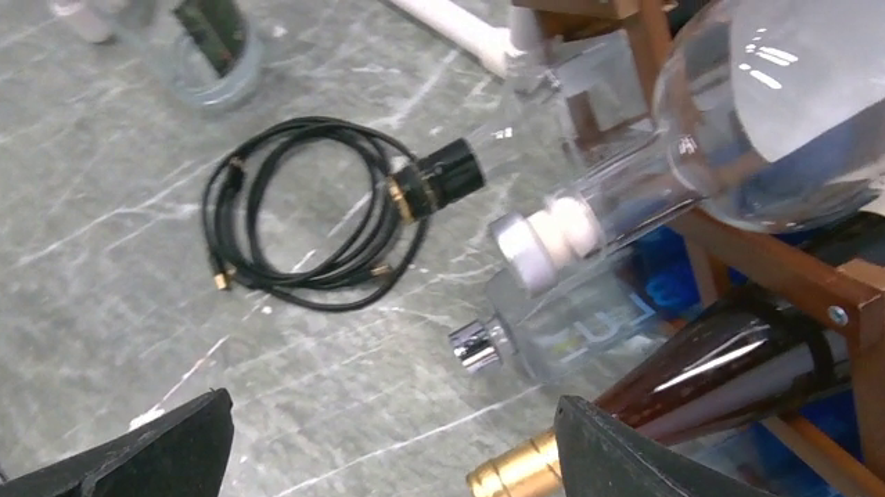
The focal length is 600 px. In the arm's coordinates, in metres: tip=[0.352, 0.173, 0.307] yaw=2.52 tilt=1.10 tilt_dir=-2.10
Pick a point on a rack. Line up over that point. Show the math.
Rack: pixel (853, 296)
Spot straight below the gripper: (479, 443)
Error right in the image ≈ 0.143 m
Error up in the image ≈ 0.039 m
Image right, in the arm's axes = (cos(yaw), sin(yaw)) = (cos(2.52), sin(2.52)) = (-0.813, 0.582)
Image up, in the arm's axes = (-sin(yaw), cos(yaw)) = (-0.582, -0.813)
Move = error right × image right + error up × image up = 0.143 × (-0.813, 0.582) + 0.039 × (-0.582, -0.813) = (-0.139, 0.052) m
Target = tip + move = (0.352, 0.173) + (-0.139, 0.052) = (0.213, 0.225) m
Length of the move = √((-0.139)² + 0.052²) = 0.148 m
Lined up before moving (within 0.02 m)? 0.148 ≥ 0.02, so no
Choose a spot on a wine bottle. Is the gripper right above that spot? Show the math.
Wine bottle: pixel (751, 360)
Spot straight below the gripper: (479, 443)
Error right in the image ≈ 0.136 m
Error up in the image ≈ 0.031 m
Image right, in the arm's axes = (cos(yaw), sin(yaw)) = (cos(2.52), sin(2.52)) = (-0.813, 0.582)
Image up, in the arm's axes = (-sin(yaw), cos(yaw)) = (-0.582, -0.813)
Move = error right × image right + error up × image up = 0.136 × (-0.813, 0.582) + 0.031 × (-0.582, -0.813) = (-0.129, 0.054) m
Target = tip + move = (0.352, 0.173) + (-0.129, 0.054) = (0.223, 0.227) m
Length of the move = √((-0.129)² + 0.054²) = 0.140 m
Lined up (within 0.02 m)? 0.140 ≥ 0.02, so no
